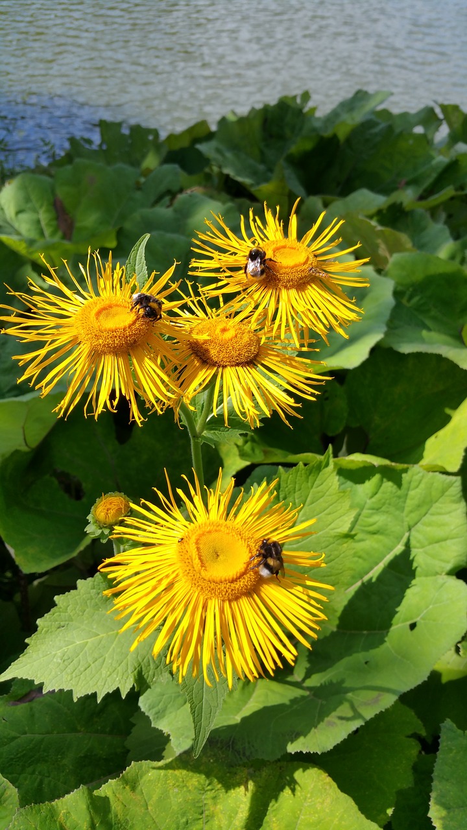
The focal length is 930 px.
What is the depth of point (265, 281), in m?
0.361
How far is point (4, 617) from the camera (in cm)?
54.0
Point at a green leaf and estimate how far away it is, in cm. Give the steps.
Position in the image: (364, 328)
Opposite edges: (331, 369), (386, 279)
Apparent span = √((386 - 331)² + (369 - 279)²) = 105 px
True span ≈ 6.6 cm
Depth = focal length · true span / apparent span = 930 · 6.6 / 105 = 58.5 cm
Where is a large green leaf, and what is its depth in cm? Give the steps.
Position in the image: (255, 141)
Opposite edges: (217, 166), (305, 102)
Apparent span = √((305 - 217)² + (166 - 102)²) = 109 px
True span ≈ 11.2 cm
Depth = focal length · true span / apparent span = 930 · 11.2 / 109 = 95.6 cm
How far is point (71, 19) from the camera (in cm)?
130.1
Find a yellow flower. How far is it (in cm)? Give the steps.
Position in the image: (217, 581)
Opposite edges: (115, 533), (318, 628)
Apparent span = √((318 - 115)² + (628 - 533)²) = 224 px
True span ≈ 7.9 cm
Depth = focal length · true span / apparent span = 930 · 7.9 / 224 = 32.8 cm
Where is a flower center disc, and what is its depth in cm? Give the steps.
Position in the image: (218, 559)
Opposite edges: (192, 526), (244, 594)
Apparent span = √((244 - 192)² + (594 - 526)²) = 86 px
True span ≈ 3.0 cm
Depth = focal length · true span / apparent span = 930 · 3.0 / 86 = 32.4 cm
